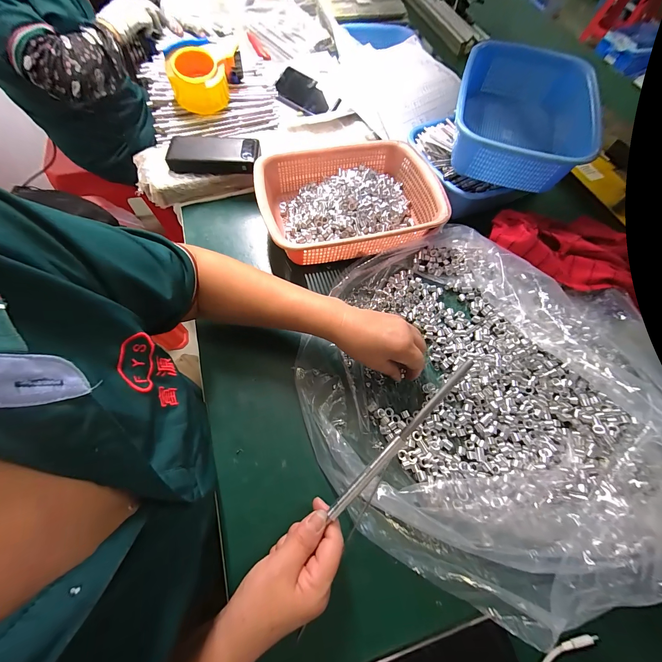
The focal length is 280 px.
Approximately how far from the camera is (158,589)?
19.1 centimetres

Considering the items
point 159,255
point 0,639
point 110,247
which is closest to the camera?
point 0,639

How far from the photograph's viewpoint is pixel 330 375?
395 mm

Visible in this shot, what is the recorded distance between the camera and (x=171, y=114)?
1.766ft

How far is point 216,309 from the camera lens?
1.176ft

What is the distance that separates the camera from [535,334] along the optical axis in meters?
0.42

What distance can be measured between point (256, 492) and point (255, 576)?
0.301ft

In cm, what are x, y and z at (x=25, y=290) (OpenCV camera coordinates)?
(-16.7, -2.2, 15.5)

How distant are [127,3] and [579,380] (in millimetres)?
1173

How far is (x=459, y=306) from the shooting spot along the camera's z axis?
0.46 metres

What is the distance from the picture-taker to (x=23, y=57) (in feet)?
1.80

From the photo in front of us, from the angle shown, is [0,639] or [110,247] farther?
[110,247]

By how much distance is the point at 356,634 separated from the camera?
306mm

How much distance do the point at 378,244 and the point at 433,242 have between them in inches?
3.51

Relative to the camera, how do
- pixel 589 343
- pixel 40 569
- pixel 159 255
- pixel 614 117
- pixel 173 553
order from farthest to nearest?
pixel 614 117, pixel 589 343, pixel 159 255, pixel 173 553, pixel 40 569

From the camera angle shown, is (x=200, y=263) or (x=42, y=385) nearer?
(x=42, y=385)

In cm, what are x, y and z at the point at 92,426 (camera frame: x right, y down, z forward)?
(-13.1, 5.3, 15.5)

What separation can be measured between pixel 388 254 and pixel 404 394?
0.740 ft

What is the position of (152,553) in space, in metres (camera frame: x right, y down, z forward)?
(-0.121, 0.151, 0.191)

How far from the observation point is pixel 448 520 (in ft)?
1.02

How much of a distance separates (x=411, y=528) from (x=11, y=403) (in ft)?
1.19

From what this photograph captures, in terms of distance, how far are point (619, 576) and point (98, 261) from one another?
0.52 meters

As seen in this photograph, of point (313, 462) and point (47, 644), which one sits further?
point (313, 462)
